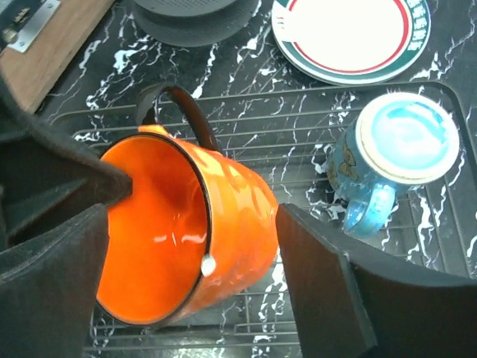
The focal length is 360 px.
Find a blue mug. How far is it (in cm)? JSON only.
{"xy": [391, 153], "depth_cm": 29.3}
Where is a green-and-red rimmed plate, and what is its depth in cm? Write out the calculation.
Location: (350, 21)
Edges: (272, 25), (430, 25)
Size in the image = 430 − 272 = 158 px
Real size ≈ 20.1 cm
Distance from the camera = focal length × real size / size in the image = 360 × 20.1 / 158 = 45.8 cm
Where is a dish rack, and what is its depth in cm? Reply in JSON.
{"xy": [309, 103], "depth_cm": 46.6}
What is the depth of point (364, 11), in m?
0.482
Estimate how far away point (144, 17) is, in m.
0.532
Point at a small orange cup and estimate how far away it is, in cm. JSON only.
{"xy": [194, 218], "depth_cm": 21.3}
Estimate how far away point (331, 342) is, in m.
0.091
